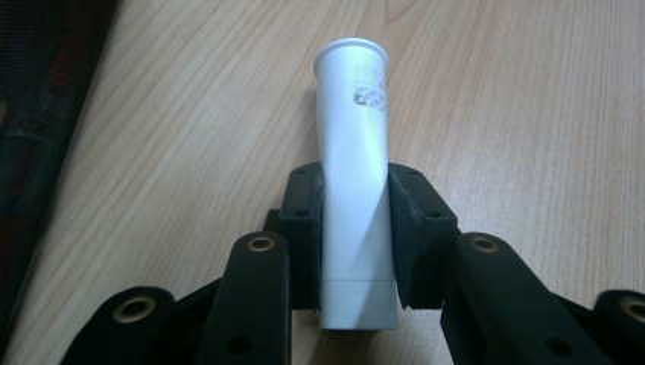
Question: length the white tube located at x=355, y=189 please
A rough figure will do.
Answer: Approx. 8 cm.

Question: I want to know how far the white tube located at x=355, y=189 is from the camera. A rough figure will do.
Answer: Approx. 9 cm.

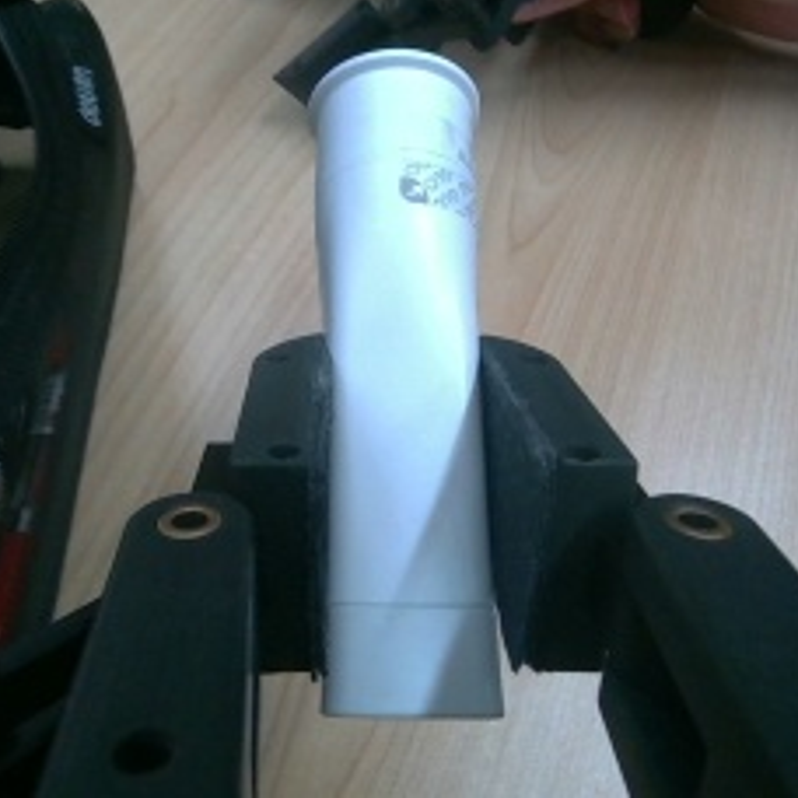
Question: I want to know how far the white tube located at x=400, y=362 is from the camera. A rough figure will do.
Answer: Approx. 10 cm.

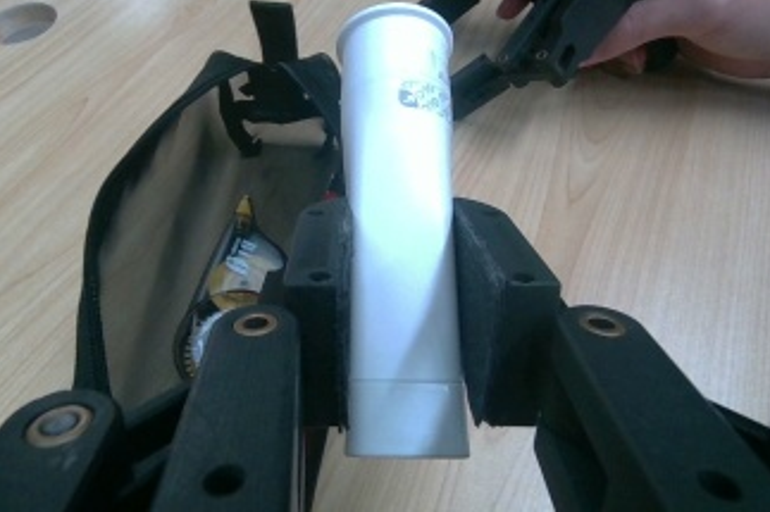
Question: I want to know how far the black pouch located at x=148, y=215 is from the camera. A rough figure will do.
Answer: Approx. 20 cm.

